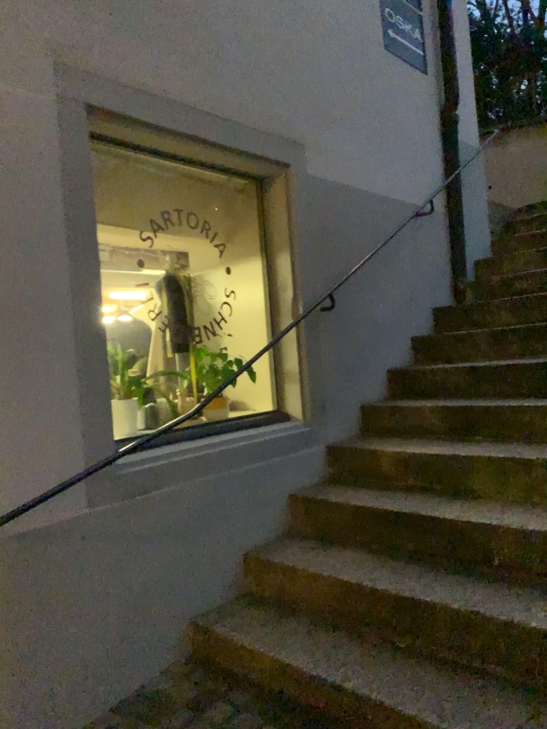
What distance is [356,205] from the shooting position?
3424mm

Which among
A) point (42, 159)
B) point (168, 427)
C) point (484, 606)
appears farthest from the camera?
point (168, 427)

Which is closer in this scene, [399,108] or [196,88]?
[196,88]

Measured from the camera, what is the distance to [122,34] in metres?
2.26

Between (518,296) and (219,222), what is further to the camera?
(518,296)

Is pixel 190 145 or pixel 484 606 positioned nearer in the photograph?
pixel 484 606

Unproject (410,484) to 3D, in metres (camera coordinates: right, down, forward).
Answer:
(0.61, 0.56, 2.68)

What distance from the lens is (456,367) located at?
3305 mm

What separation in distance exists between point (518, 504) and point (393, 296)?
1.70 m

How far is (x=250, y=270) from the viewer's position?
10.8 feet

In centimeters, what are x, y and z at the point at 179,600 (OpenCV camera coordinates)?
(-35, 93, 231)

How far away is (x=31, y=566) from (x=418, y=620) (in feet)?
4.08

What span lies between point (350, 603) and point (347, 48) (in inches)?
115

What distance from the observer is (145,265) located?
3.71 m

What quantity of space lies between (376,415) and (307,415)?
443mm

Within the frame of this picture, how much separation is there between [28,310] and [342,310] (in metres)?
1.76

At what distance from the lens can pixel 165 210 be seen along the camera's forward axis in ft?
9.32

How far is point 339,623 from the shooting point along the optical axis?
2.14 meters

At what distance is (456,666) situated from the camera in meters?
1.81

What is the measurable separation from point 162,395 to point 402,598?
4.71ft

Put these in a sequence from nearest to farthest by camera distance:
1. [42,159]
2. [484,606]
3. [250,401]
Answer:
[484,606], [42,159], [250,401]

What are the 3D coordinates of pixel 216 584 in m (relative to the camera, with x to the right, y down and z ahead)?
(-0.23, 0.93, 2.48)

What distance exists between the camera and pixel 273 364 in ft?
10.1
